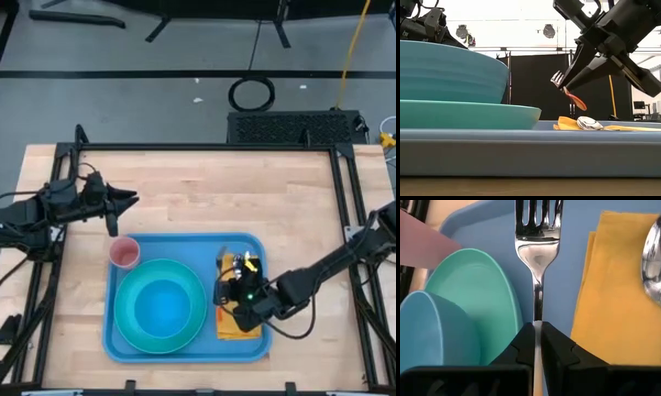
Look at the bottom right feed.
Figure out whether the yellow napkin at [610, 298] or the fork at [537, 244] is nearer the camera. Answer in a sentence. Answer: Out of the fork at [537, 244] and the yellow napkin at [610, 298], closest to the camera is the fork.
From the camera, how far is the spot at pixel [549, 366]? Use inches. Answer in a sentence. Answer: In camera coordinates, the spot at pixel [549, 366] has a depth of 3.1 inches.
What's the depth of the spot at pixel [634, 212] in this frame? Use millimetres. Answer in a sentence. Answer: The camera is separated from the spot at pixel [634, 212] by 150 millimetres.
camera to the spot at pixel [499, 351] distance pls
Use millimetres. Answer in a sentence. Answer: The estimated depth of the spot at pixel [499, 351] from the camera is 205 millimetres.
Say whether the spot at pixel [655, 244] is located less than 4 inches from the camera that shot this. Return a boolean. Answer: False
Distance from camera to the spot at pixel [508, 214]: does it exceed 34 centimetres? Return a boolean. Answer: False
